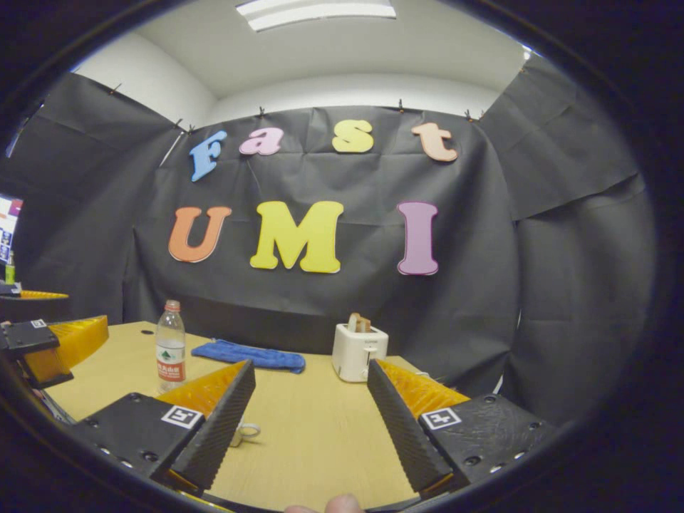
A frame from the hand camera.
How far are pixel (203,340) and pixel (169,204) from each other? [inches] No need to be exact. It comes to 31 inches.
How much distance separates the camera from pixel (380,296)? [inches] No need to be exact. Estimated at 31 inches.
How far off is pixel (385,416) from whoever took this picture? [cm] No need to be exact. Estimated at 9 centimeters.
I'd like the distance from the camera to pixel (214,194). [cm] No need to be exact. 93 centimeters.
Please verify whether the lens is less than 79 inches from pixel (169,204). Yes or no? yes
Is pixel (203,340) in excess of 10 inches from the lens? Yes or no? yes
